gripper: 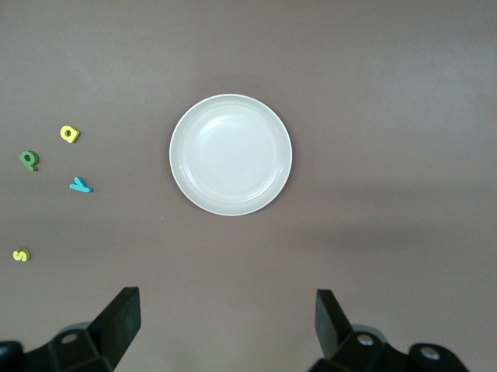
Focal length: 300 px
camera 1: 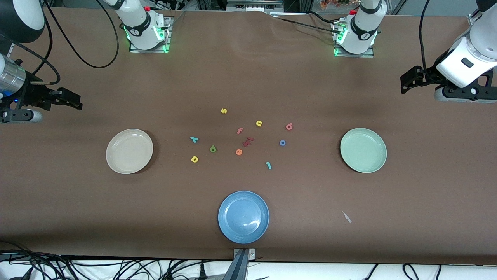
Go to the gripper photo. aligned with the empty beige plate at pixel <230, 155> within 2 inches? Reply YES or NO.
NO.

